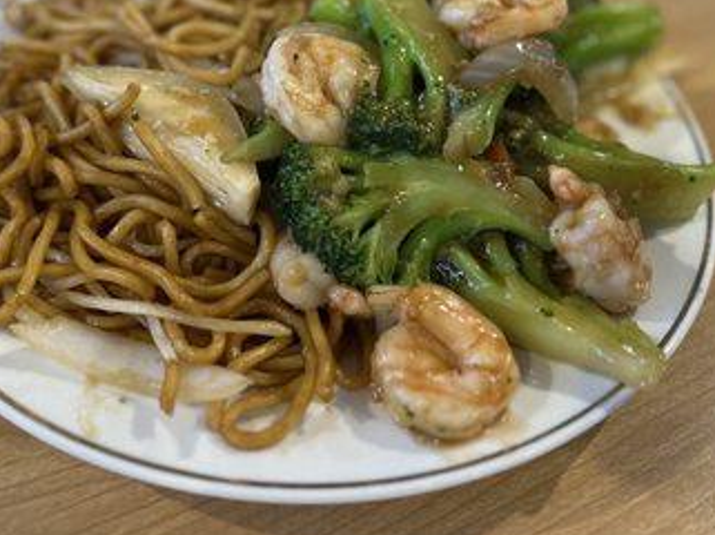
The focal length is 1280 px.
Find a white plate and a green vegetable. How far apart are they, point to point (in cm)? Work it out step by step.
White plate: at (328, 433), depth ≈ 34.8 cm
Green vegetable: at (393, 210), depth ≈ 37.6 cm
Gap across the image ≈ 6.2 cm
Depth gap = 37.6 − 34.8 = 2.8 cm
Total distance = √(gap across the image² + depth gap²) = √(6.2² + 2.8²) = 6.8 cm
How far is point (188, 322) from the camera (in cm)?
37.7
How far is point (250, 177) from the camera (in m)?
0.389
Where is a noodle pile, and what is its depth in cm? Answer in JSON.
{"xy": [128, 206], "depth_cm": 40.7}
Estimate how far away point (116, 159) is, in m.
0.411
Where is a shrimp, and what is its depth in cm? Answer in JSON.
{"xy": [442, 364], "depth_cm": 34.8}
